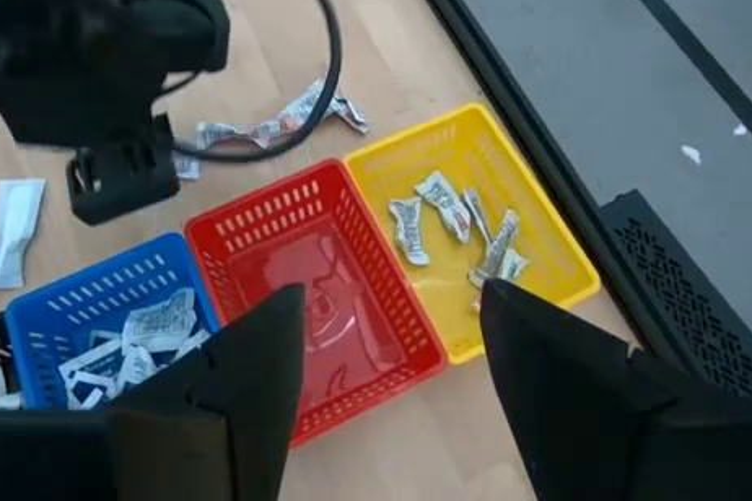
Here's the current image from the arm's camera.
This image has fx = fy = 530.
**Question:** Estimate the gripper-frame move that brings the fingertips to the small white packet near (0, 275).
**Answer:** Left 253 mm / down 118 mm / forward 236 mm.

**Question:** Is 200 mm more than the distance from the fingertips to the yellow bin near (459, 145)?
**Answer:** Nope.

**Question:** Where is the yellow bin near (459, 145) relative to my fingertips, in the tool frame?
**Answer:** Right 79 mm / down 37 mm / forward 295 mm.

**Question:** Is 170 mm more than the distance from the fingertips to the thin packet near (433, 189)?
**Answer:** Nope.

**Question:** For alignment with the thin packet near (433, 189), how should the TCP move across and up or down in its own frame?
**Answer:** Right 60 mm / down 70 mm.

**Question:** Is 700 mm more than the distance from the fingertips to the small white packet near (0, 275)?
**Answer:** Yep.

